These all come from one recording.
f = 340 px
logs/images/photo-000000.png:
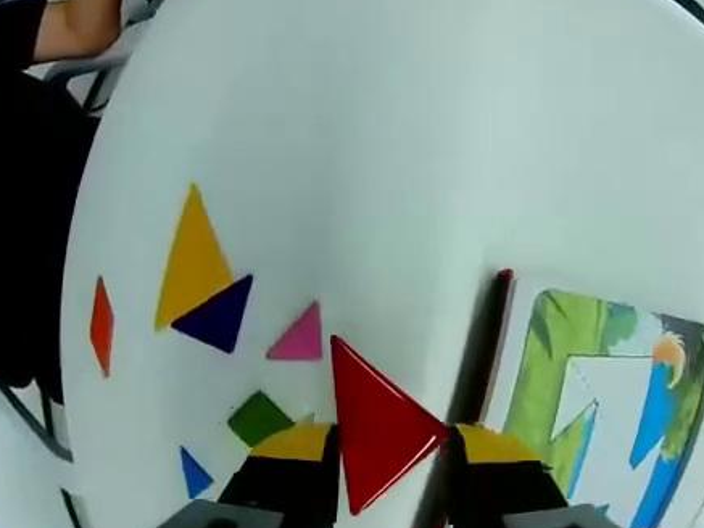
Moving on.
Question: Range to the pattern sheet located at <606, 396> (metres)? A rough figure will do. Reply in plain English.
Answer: I'd say 0.13 m.

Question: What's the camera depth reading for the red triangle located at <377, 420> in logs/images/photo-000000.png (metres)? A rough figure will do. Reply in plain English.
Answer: Close to 0.11 m.

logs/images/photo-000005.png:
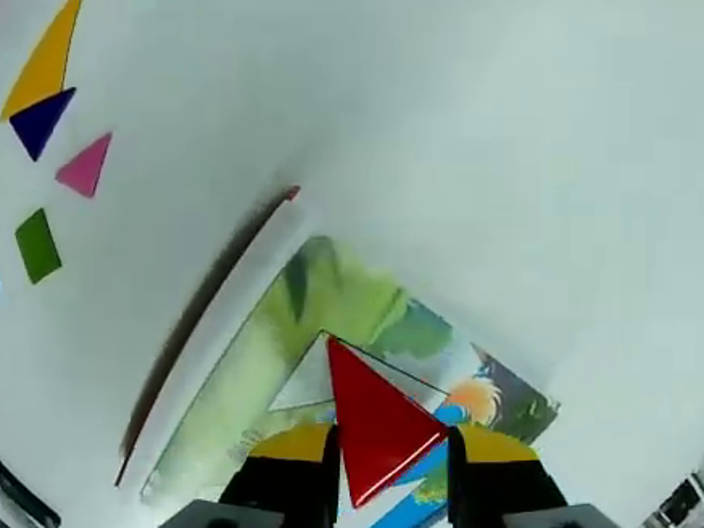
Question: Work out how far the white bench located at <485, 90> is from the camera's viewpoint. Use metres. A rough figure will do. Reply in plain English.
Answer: That's 0.12 m.

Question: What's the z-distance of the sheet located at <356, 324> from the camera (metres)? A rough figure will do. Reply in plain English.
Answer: About 0.12 m from the camera.

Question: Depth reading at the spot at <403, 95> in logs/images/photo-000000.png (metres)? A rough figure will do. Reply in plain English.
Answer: Estimated at 0.17 m.

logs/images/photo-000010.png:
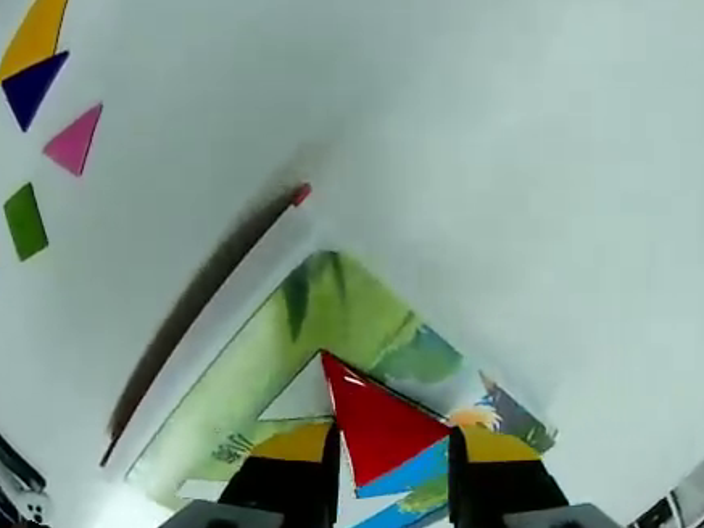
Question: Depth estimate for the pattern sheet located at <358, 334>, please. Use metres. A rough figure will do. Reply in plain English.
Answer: Somewhere near 0.11 m.

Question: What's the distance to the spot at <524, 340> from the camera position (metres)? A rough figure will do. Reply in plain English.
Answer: About 0.14 m.

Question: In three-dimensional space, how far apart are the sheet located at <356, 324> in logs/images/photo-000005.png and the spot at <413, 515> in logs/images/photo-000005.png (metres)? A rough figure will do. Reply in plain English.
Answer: 0.14 m

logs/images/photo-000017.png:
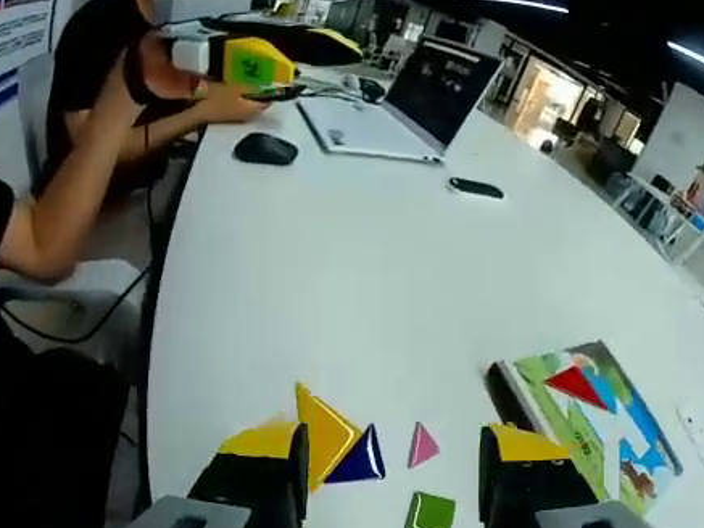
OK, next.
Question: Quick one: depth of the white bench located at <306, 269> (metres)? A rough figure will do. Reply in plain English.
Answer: The white bench located at <306, 269> sits about 0.34 m away.

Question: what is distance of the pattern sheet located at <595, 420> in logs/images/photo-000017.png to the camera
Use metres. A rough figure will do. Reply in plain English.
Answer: Looks like 0.23 m.

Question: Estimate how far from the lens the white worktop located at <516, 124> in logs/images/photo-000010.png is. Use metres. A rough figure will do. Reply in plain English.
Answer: Somewhere near 0.10 m.

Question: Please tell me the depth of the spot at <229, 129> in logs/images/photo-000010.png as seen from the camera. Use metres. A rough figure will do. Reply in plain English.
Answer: Somewhere near 0.10 m.

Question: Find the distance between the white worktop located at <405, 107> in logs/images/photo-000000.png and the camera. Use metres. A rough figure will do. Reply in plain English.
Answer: 0.17 m from the camera.

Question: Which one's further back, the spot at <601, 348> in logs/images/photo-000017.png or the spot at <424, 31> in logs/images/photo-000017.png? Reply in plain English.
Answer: The more distant is the spot at <424, 31> in logs/images/photo-000017.png.

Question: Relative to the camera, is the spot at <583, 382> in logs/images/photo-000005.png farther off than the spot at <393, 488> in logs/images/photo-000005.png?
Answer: yes

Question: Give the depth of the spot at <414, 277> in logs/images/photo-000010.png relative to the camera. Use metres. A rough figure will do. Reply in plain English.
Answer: Looks like 0.12 m.

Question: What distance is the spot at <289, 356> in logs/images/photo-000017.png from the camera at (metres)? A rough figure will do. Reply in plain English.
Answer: 0.26 m or so.

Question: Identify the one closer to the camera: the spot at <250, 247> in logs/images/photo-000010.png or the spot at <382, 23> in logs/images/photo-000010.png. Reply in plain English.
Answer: It looks like the spot at <382, 23> in logs/images/photo-000010.png is nearer.

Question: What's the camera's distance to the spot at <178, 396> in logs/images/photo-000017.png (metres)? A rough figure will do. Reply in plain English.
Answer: About 0.21 m.

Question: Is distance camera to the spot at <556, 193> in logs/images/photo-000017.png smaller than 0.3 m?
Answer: no

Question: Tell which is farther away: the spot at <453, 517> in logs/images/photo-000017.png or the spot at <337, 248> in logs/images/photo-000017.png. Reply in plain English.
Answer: It's the spot at <337, 248> in logs/images/photo-000017.png.

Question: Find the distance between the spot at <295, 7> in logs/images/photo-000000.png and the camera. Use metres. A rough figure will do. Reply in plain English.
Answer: 0.18 m, roughly.

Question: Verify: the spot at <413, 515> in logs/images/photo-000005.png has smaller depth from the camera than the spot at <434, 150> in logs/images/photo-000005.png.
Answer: no

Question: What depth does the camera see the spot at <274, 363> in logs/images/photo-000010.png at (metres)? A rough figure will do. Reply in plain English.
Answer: 0.11 m from the camera.

